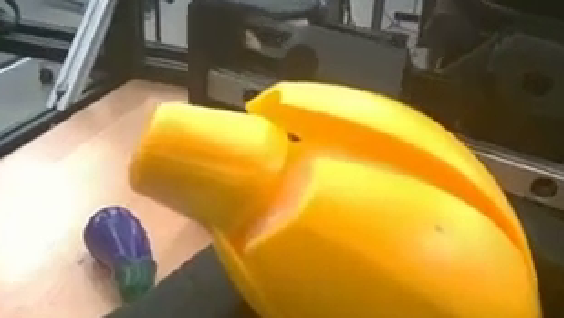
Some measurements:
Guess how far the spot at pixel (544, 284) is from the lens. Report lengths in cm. I'd say 8.1 centimetres.
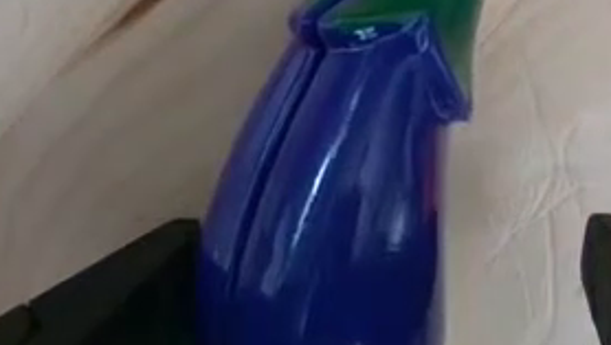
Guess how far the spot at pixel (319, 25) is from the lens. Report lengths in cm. I'd say 8.4 centimetres.
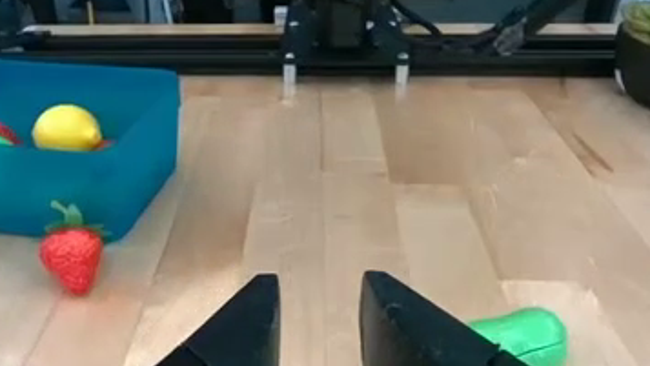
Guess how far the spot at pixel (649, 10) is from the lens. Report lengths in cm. I'd say 51.4 centimetres.
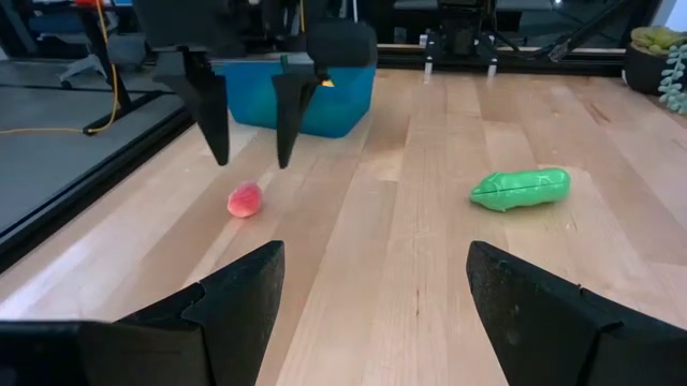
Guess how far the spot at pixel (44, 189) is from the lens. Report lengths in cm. I'd say 170.6 centimetres.
